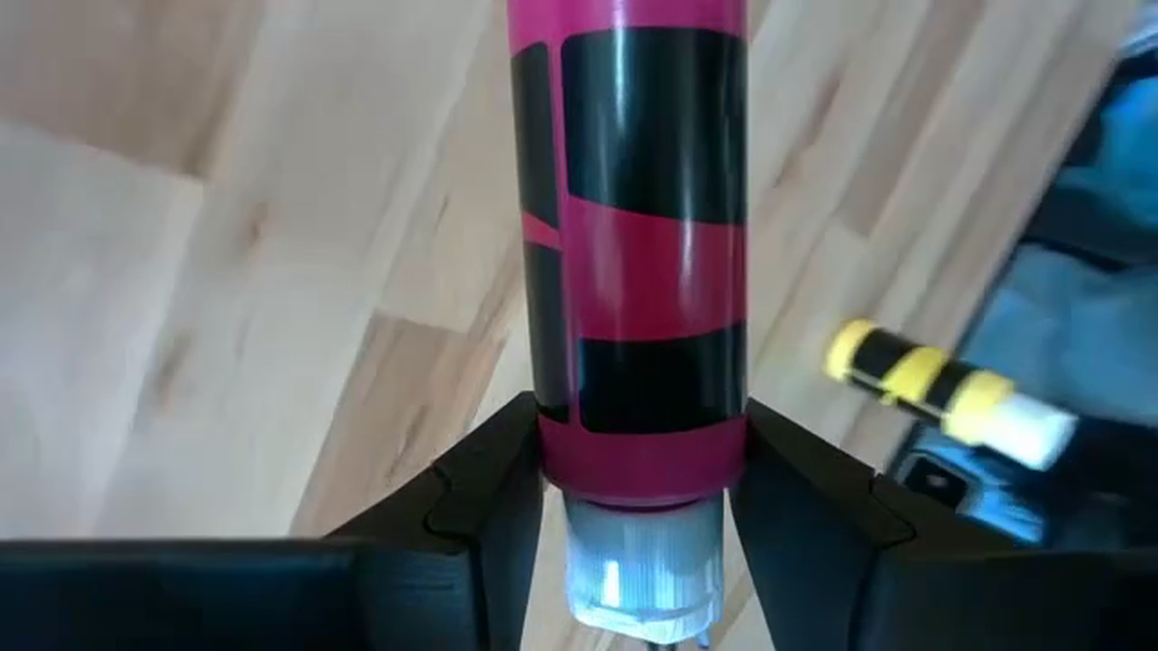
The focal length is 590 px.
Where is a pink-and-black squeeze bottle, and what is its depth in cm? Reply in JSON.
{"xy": [625, 64], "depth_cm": 7.3}
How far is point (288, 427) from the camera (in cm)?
15.3
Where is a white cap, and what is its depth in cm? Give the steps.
Pixel: (645, 554)
Edge pixels: (567, 570), (721, 568)
Size in the image = √((721 - 567)² + (570 - 568)²) = 154 px
True size ≈ 2.4 cm
Distance from the camera = focal length × true size / size in the image = 590 × 2.4 / 154 = 9.2 cm
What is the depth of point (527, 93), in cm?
8.0
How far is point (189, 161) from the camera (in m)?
0.118
